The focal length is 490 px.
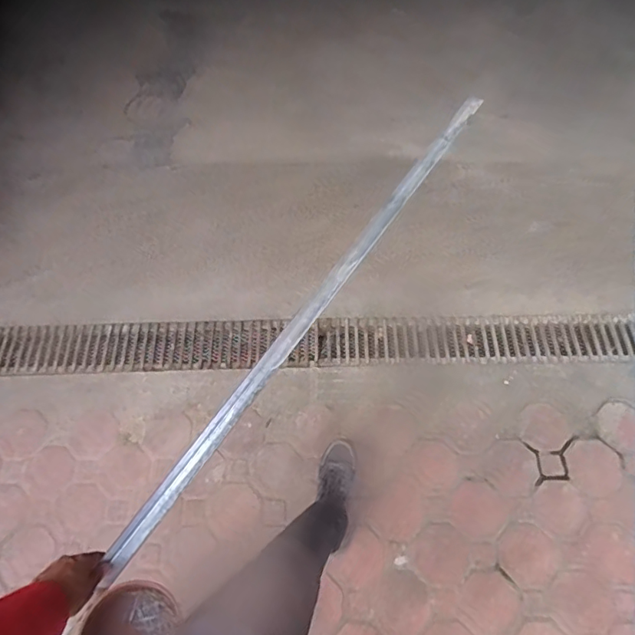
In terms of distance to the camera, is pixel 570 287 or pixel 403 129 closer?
pixel 570 287

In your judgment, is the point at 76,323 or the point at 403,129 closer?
the point at 76,323

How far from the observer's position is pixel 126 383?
5.266 ft

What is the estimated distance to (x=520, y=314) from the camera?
5.453 ft

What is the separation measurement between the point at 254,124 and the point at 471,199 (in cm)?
95.5

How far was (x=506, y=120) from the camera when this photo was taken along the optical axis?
2.170 meters

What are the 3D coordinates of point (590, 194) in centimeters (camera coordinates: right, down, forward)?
(108.7, -49.1, 196.8)

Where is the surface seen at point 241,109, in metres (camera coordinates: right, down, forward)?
(-0.329, -0.898, 2.128)

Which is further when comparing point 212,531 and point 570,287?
point 570,287

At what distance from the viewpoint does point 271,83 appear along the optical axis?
2205mm

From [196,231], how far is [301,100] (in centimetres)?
78.4

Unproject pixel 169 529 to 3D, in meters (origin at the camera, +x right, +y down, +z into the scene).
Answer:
(-0.416, 0.597, 1.389)

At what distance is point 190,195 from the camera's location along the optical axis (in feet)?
6.501

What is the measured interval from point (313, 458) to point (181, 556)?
450mm

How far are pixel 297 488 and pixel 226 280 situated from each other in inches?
30.95

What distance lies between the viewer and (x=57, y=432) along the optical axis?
155.8 centimetres

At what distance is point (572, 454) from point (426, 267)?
2.498 ft

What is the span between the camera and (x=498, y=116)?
216.7cm

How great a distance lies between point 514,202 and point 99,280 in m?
1.615

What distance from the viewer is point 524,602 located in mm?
1247

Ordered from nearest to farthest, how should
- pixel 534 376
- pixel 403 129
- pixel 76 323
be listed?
pixel 534 376 < pixel 76 323 < pixel 403 129

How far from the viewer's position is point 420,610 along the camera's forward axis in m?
1.262

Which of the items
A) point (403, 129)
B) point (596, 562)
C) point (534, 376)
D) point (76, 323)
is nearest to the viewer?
point (596, 562)
